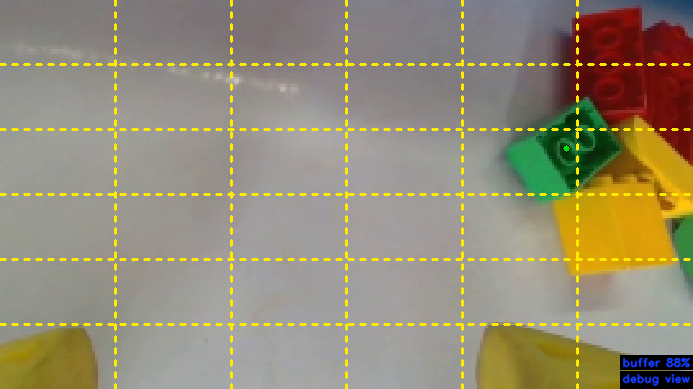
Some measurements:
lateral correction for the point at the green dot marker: right
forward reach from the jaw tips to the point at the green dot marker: 6 inches
